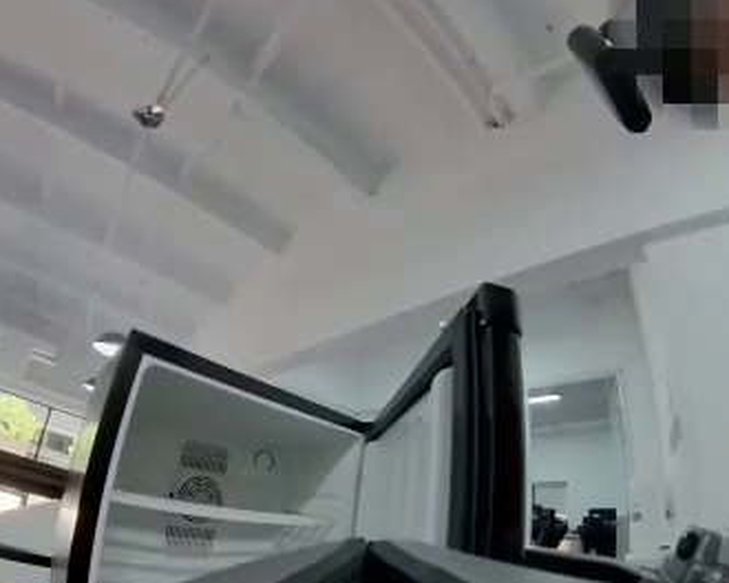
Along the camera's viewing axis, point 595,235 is 1383mm out.
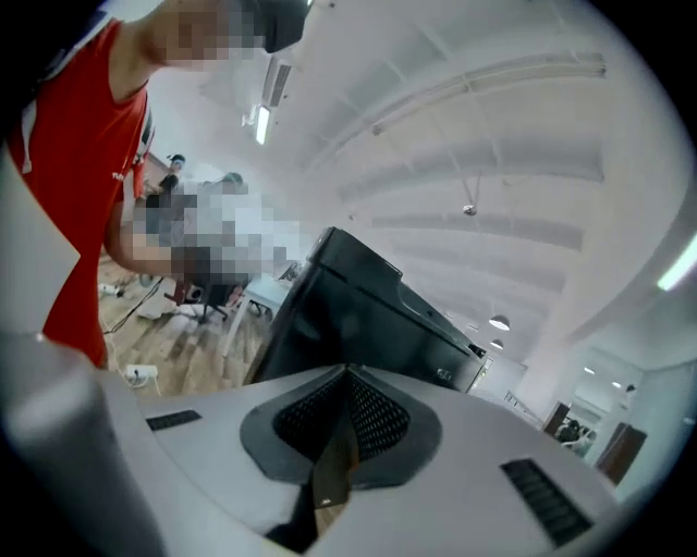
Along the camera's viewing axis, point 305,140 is 2722mm out.
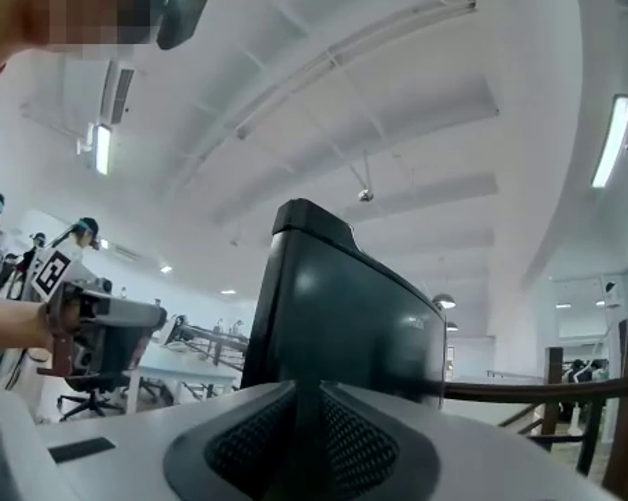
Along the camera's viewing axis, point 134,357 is 206mm out.
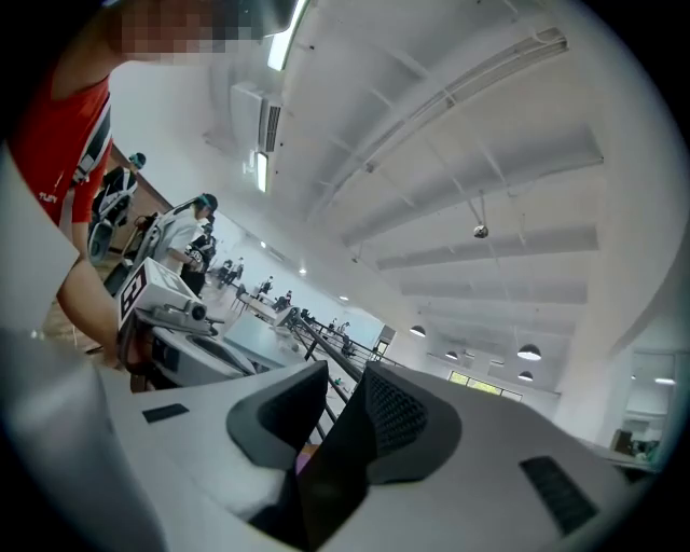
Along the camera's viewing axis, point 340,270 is 4832mm out.
